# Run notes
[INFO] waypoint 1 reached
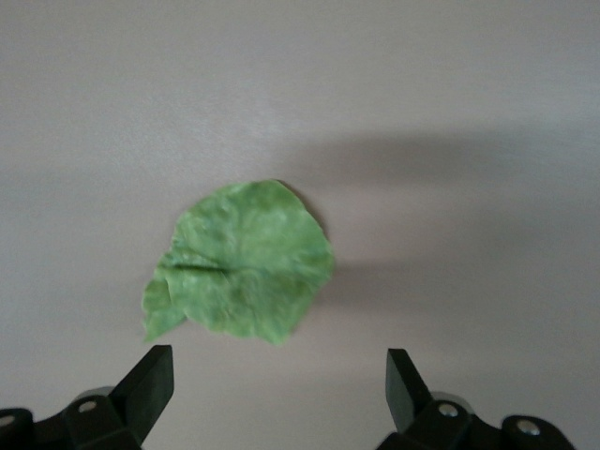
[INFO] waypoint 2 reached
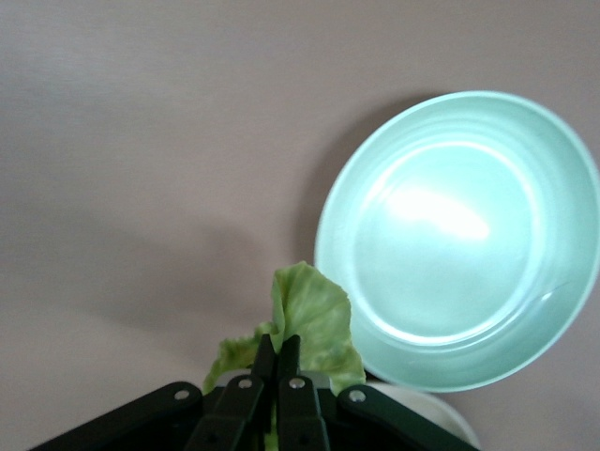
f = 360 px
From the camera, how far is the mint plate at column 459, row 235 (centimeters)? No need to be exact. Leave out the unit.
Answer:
25
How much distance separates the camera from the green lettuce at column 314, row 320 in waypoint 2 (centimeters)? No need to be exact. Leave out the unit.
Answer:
17
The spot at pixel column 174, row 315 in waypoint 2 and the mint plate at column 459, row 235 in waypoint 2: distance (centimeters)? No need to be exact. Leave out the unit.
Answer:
20
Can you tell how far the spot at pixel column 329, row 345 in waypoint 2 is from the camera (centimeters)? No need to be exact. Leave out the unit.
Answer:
17
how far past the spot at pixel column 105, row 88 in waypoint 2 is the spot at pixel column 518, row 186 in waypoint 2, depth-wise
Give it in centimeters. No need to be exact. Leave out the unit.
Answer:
4
